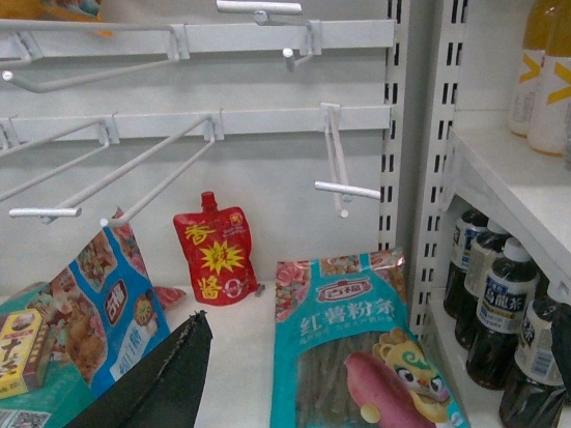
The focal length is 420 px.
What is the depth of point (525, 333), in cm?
43.5
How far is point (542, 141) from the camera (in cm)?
46.5
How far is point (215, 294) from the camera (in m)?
0.612
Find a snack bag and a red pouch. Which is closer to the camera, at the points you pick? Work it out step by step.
Snack bag: at (363, 406), depth ≈ 40.9 cm
Red pouch: at (215, 237), depth ≈ 57.9 cm
Comparison: 40.9 < 57.9
Answer: snack bag
